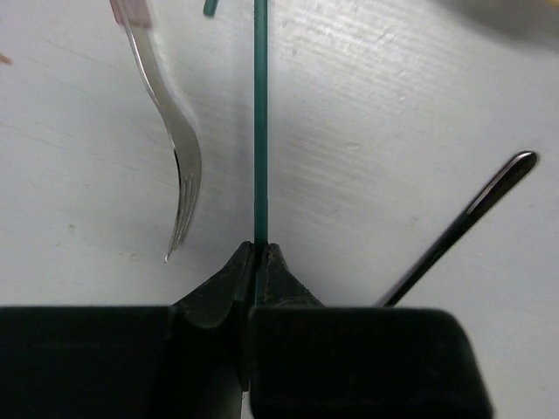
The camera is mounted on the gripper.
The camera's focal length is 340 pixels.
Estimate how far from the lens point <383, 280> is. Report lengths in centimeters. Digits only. 18.2
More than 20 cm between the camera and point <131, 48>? No.
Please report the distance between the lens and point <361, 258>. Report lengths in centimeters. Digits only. 17.7
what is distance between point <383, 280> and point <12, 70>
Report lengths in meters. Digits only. 0.201
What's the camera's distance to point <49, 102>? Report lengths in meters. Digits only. 0.152
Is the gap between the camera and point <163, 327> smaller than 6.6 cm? Yes.
